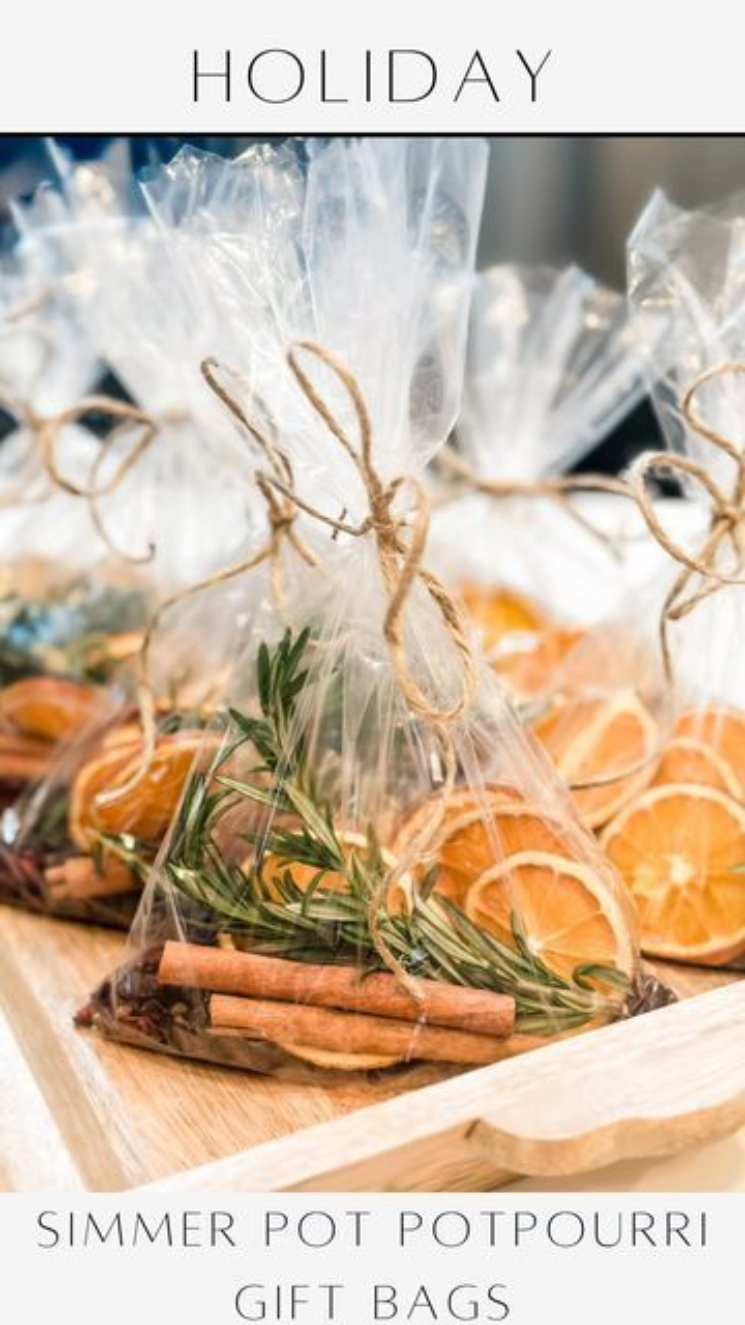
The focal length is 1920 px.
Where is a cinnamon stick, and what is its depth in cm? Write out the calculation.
Pixel: (336, 988)
Endpoints: (162, 959), (514, 1017)
Size in pixels = √((514 − 162)² + (1017 − 959)²) = 357 px
Actual size ≈ 8.8 cm
Distance from the camera = focal length × actual size ÷ size in pixels = 1920 × 8.8 ÷ 357 = 47.3 cm
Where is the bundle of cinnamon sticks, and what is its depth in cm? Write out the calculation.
Pixel: (344, 1009)
Endpoints: (158, 976), (510, 1038)
Size in pixels = √((510 − 158)² + (1038 − 976)²) = 357 px
Actual size ≈ 8.8 cm
Distance from the camera = focal length × actual size ÷ size in pixels = 1920 × 8.8 ÷ 357 = 47.3 cm
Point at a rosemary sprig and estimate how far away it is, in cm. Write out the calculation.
Pixel: (359, 868)
Endpoints: (197, 773), (565, 1029)
Size in pixels = √((565 − 197)² + (1029 − 773)²) = 448 px
Actual size ≈ 11.2 cm
Distance from the camera = focal length × actual size ÷ size in pixels = 1920 × 11.2 ÷ 448 = 48.0 cm
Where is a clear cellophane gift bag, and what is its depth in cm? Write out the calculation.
Pixel: (363, 694)
Endpoints: (346, 148), (379, 1067)
Size in pixels = √((379 − 346)² + (1067 − 148)²) = 920 px
Actual size ≈ 23.5 cm
Distance from the camera = focal length × actual size ÷ size in pixels = 1920 × 23.5 ÷ 920 = 49.0 cm
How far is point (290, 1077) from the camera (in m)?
0.476
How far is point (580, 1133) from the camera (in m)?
0.428
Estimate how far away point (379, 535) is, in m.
0.473
